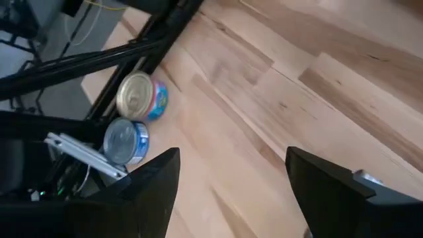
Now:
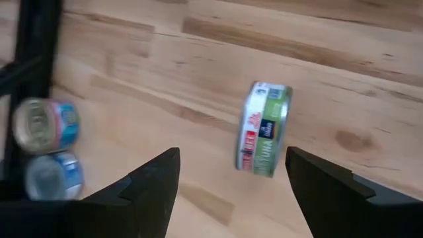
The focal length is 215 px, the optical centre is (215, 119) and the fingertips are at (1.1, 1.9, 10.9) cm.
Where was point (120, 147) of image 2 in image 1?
[190, 146]
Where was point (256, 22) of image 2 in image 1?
[379, 106]
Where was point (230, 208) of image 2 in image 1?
out of view
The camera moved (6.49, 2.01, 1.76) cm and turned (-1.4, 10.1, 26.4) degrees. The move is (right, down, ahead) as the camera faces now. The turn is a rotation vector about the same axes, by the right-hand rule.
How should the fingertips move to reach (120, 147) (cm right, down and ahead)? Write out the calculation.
In image 1: (190, 146)
Lens distortion: small
With the camera's turn undone = (190, 146) rotated by (1.4, -10.1, -26.4) degrees = (166, 159)
Parallax in x = 166 - 120 = 46 px
Pixels from centre = 166 - 215 = -49 px
Depth = (focal length × move right - pixels from centre × move ahead) / parallax = (215 × 6.49 - (-49) × 1.76) / 46 = (1395.35 - (-86.24)) / 46 = 1481.59 / 46 = 32.2 cm
Right of the camera = (x - centre x) × depth / focal length = (120 - 215) × 32.2 / 215 = -14.2 cm
Down from the camera = (y - centre y) × depth / focal length = (147 - 119) × 32.2 / 215 = 4.2 cm
Offset = (right, down, depth) - fingertips = (-14.2, 4.2, 32.2) - (1.1, 1.9, 10.9) = (-15.3, 2.3, 21.3) cm
Between the fingers? no
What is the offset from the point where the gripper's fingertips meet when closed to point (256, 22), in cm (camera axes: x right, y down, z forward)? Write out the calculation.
In image 1: (379, 106)
Lens distortion: small
With the camera's turn undone = (379, 106) rotated by (1.4, -10.1, -26.4) degrees = (307, 46)
Parallax in x = 307 - 256 = 51 px
Pixels from centre = 307 - 215 = 92 px
Depth = (focal length × move right - pixels from centre × move ahead) / parallax = (215 × 6.49 - 92 × 1.76) / 51 = (1395.35 - 161.92) / 51 = 1233.43 / 51 = 24.2 cm
Right of the camera = (x - centre x) × depth / focal length = (256 - 215) × 24.2 / 215 = 4.6 cm
Down from the camera = (y - centre y) × depth / focal length = (22 - 119) × 24.2 / 215 = -10.9 cm
Offset = (right, down, depth) - fingertips = (4.6, -10.9, 24.2) - (1.1, 1.9, 10.9) = (3.5, -12.8, 13.3) cm
Between the fingers? no
